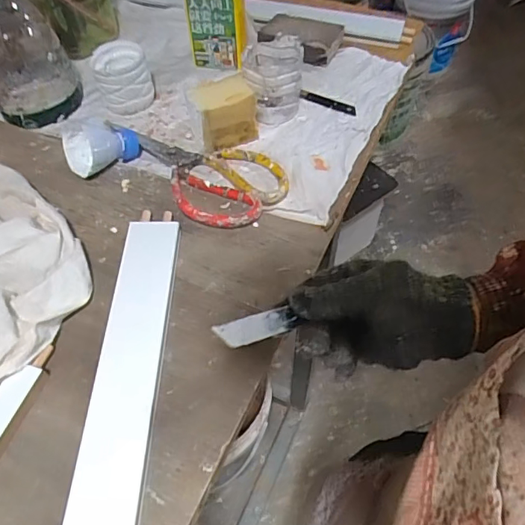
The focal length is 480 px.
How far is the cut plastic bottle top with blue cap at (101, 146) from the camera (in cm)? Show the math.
Opposite edges: (66, 162), (136, 134)
Actual size ~ 7.8 cm
Apparent size = sqrt((136 - 66)**2 + (162 - 134)**2) = 75 px
Distance = focal length * actual size / apparent size = 480 * 7.8 / 75 = 49.9 cm
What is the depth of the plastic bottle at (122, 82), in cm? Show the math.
Opposite edges: (110, 41), (133, 114)
Actual size ~ 9.0 cm
Apparent size = sqrt((133 - 110)**2 + (114 - 41)**2) = 77 px
Distance = focal length * actual size / apparent size = 480 * 9.0 / 77 = 56.1 cm
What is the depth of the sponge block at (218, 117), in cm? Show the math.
Opposite edges: (216, 80), (235, 147)
Actual size ~ 7.5 cm
Apparent size = sqrt((235 - 216)**2 + (147 - 80)**2) = 70 px
Distance = focal length * actual size / apparent size = 480 * 7.5 / 70 = 51.4 cm
